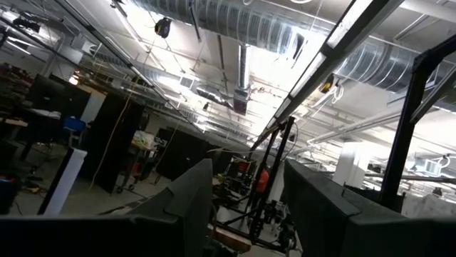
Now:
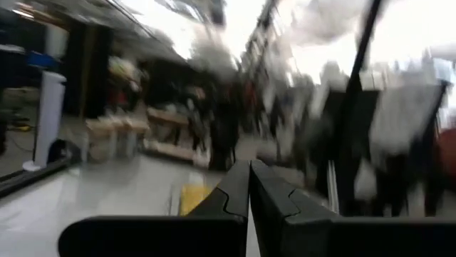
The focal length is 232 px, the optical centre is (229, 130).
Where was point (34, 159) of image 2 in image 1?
hidden
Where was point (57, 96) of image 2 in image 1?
[75, 169]
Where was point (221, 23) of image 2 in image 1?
[242, 111]
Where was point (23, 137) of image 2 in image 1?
[30, 201]
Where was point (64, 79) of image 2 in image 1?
[87, 154]
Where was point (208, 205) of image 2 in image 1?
on the gripper
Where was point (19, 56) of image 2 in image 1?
[55, 121]
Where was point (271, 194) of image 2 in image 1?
on the gripper
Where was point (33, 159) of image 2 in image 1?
hidden
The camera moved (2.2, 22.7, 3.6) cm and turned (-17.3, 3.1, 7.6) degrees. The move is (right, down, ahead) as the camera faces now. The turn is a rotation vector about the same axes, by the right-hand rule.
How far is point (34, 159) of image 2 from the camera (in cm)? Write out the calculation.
Same point in image 1: hidden, so can't triangulate
Depth ≈ 217.0 cm
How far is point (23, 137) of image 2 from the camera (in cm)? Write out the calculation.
Same point in image 1: (30, 201)
Lens distortion: small
With the camera's turn undone = (30, 201) rotated by (17.3, -3.1, -7.6) degrees = (27, 156)
Shift in y = 156 − 137 = 19 px
Pixels from centre = 156 − 130 = 26 px
Depth = (focal length × move down − pixels from centre × move ahead) ÷ shift = (232 × 22.7 − 26 × 3.6) ÷ 19 = (5266.4 − 93.6) ÷ 19 = 5172.8 ÷ 19 = 272.3 cm
